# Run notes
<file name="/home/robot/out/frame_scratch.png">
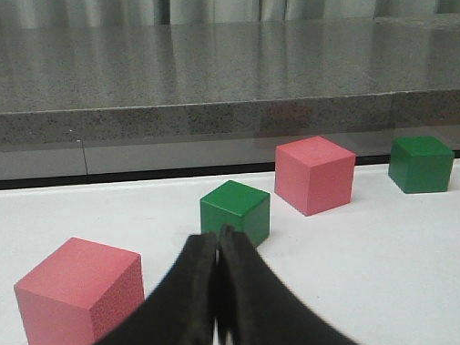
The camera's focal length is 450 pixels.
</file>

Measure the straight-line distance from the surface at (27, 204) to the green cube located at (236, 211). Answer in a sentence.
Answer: It comes to 9.9 inches.
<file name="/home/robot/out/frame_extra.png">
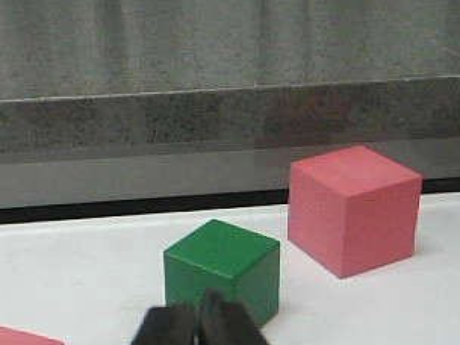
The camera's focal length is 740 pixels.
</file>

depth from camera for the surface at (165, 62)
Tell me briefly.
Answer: Estimated at 22.5 inches.
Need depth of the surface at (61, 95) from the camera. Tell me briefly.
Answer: Depth: 19.8 inches.
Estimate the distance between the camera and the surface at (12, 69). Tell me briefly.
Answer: Close to 22.0 inches.
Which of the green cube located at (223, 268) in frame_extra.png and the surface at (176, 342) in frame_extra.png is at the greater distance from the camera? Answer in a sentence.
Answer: It's the green cube located at (223, 268) in frame_extra.png.
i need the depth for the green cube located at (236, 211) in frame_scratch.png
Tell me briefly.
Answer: 15.6 inches or so.
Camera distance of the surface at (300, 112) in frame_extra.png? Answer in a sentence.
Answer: It's roughly 20.8 inches from the lens.
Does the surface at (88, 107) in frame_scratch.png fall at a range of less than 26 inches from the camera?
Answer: yes
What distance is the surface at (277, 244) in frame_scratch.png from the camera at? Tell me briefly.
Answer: Looks like 16.9 inches.
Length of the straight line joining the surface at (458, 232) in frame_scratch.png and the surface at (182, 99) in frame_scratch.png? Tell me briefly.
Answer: About 12.5 inches, straight-line.
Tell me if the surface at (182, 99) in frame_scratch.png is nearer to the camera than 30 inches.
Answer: yes
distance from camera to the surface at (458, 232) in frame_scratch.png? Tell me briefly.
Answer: Somewhere near 17.6 inches.
